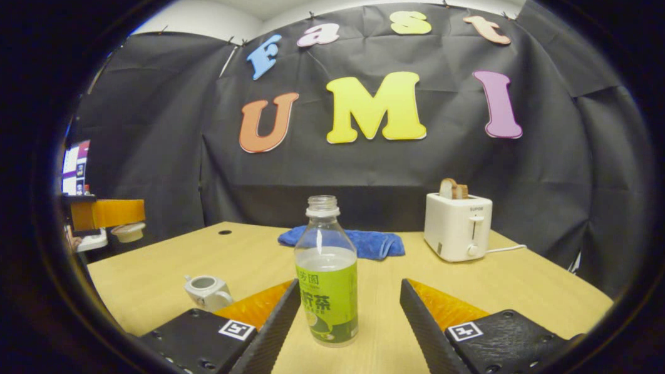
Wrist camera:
From the camera's point of view, which is nearer: the surface at (x=420, y=126) or the surface at (x=324, y=149)? The surface at (x=420, y=126) is nearer.
How much distance separates the camera from the teapot near (x=205, y=291)? A rough figure will do. About 20 centimeters from the camera.
Let me know the depth of the surface at (x=411, y=286). A rough figure will do. Roughly 12 centimeters.
Which sits closer to the camera, the surface at (x=312, y=336) or the surface at (x=335, y=85), in this frame? The nearer one is the surface at (x=312, y=336).
So how far away from us is the surface at (x=377, y=118) in this picture? A rough figure will do. Its depth is about 65 centimeters.
Please tell me the depth of the surface at (x=350, y=269) as seen from the camera. A rough figure will do. It's about 17 centimeters away.
